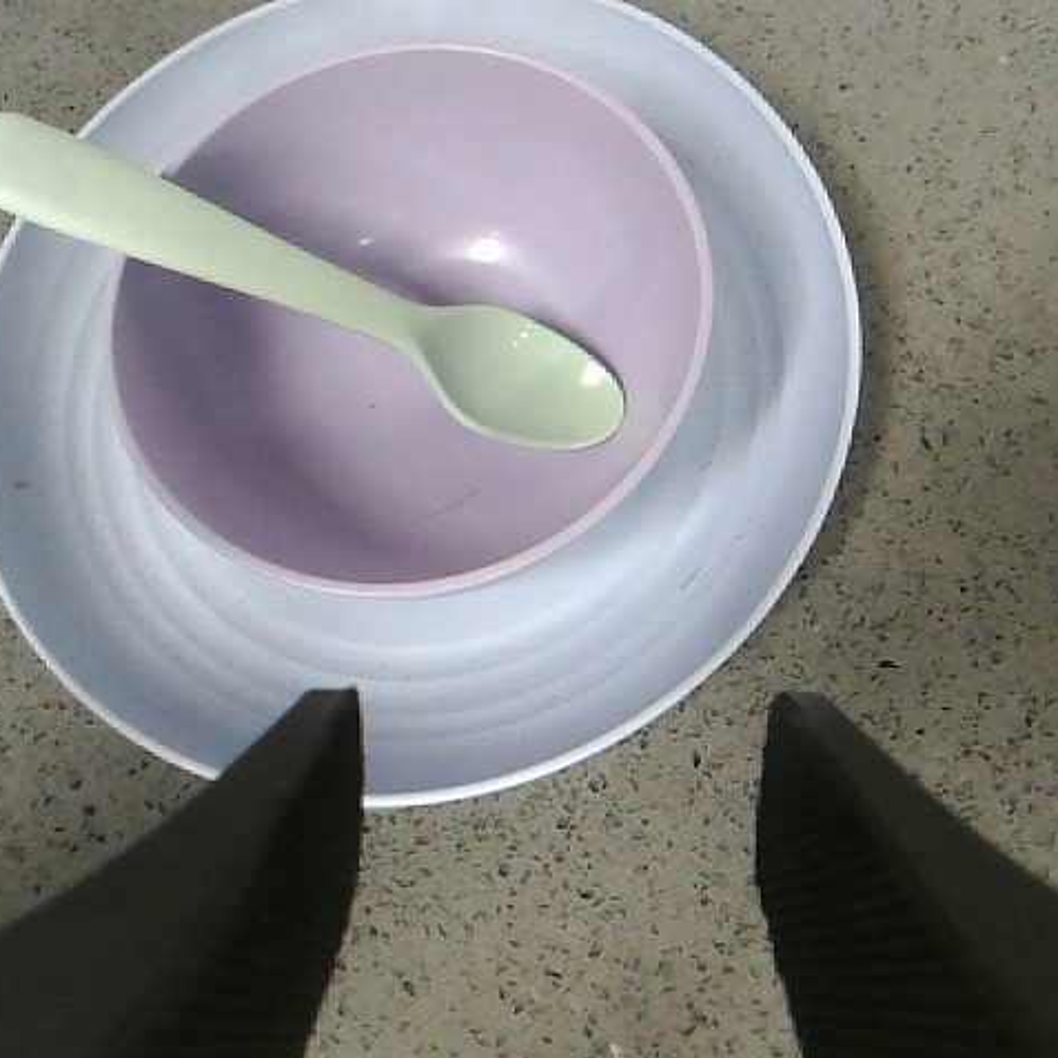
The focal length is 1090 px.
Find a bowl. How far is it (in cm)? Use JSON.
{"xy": [453, 171], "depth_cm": 28.5}
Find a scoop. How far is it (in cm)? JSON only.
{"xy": [517, 382], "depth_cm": 27.1}
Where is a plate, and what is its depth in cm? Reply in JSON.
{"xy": [493, 686], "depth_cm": 24.5}
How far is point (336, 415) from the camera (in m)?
0.28
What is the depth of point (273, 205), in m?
0.27
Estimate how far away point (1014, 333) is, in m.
0.28
